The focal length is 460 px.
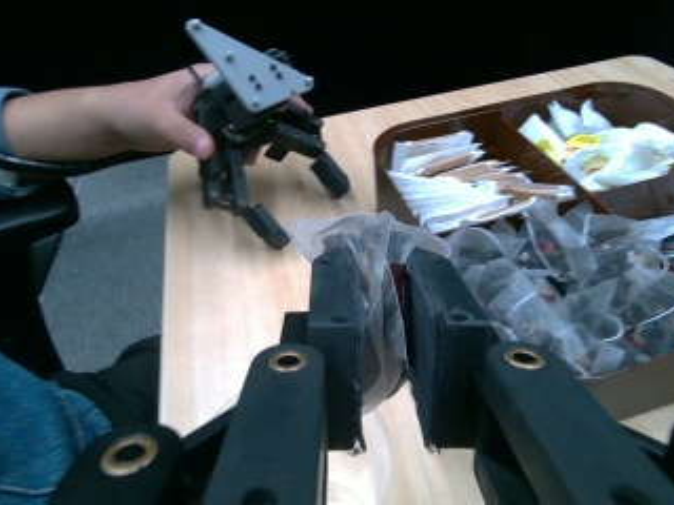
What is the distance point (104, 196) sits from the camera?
1573 millimetres

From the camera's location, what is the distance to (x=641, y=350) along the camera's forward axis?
0.777ft

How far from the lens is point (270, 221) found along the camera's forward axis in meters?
0.354

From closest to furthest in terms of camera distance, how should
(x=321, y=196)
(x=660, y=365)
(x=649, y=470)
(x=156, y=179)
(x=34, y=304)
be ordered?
(x=649, y=470) < (x=660, y=365) < (x=321, y=196) < (x=34, y=304) < (x=156, y=179)

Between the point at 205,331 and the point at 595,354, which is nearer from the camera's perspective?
the point at 595,354

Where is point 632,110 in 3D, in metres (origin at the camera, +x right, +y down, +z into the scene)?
(0.259, -0.124, 0.397)

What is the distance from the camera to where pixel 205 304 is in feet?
1.122

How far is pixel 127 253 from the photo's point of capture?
1350 millimetres

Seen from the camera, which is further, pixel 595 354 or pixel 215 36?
pixel 215 36

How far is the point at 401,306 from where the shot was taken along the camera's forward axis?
3.74 inches

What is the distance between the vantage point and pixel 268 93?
0.325 m

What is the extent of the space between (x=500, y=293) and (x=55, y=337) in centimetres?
121.2

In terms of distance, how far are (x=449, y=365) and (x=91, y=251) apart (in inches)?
59.10

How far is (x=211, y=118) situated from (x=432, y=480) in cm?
28.9

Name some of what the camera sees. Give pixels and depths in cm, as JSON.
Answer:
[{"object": "tea bag", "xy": [371, 274], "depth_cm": 9.7}]

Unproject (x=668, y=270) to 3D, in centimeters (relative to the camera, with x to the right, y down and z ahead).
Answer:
(18.9, 1.0, 25.9)

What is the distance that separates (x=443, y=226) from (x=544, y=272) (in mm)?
69

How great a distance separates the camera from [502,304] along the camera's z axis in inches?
9.96
